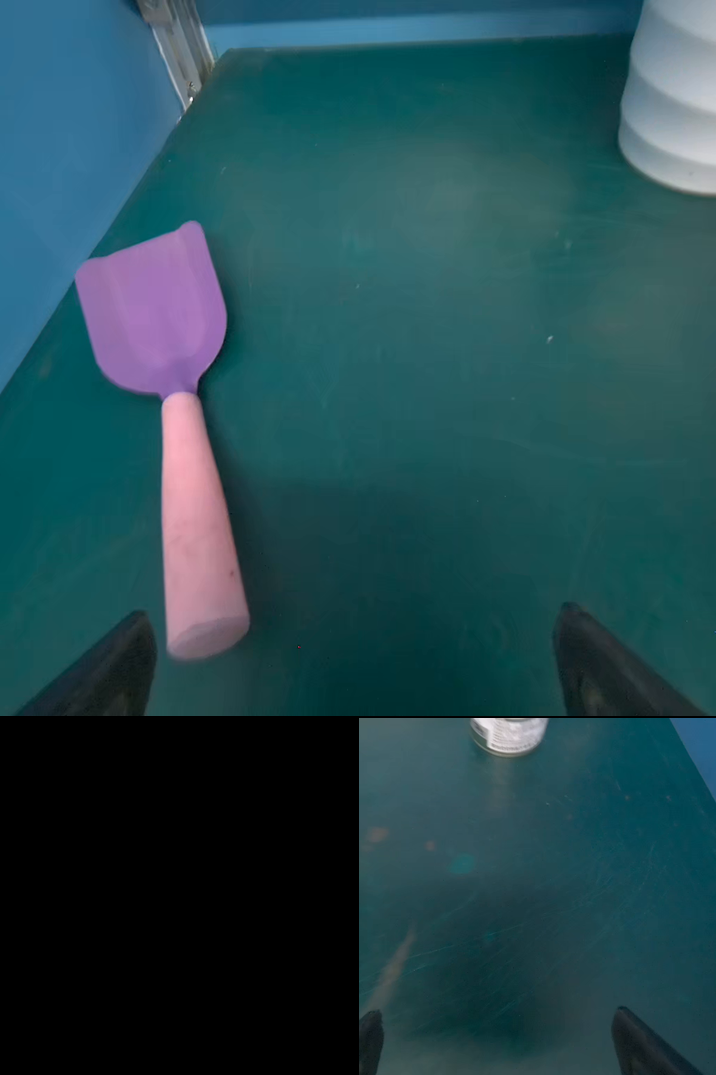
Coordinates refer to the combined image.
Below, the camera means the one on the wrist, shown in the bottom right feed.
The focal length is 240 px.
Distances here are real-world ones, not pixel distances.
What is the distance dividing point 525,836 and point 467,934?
86 mm

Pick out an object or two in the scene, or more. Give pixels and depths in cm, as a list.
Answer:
- can (510, 724): 18.5 cm

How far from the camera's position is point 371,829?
0.157 metres

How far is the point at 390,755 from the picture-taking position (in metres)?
0.179

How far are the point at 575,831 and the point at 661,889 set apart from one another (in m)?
0.079

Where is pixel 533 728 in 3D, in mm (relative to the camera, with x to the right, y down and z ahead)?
(-5, -134, 198)

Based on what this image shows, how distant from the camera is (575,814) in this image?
0.209 meters

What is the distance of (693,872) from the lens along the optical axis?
0.220 m

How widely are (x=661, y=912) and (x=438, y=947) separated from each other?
167mm

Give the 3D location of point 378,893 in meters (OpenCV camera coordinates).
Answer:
(-0.111, -0.002, 0.146)

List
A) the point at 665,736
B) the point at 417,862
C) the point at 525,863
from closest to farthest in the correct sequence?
the point at 417,862 → the point at 525,863 → the point at 665,736

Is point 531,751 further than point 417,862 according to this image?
Yes

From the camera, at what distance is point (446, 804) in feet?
0.590

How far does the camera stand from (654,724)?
26.8 cm

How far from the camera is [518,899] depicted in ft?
0.568

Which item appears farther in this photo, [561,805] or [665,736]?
[665,736]

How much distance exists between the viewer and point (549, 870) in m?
0.187

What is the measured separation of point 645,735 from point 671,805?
0.079 meters
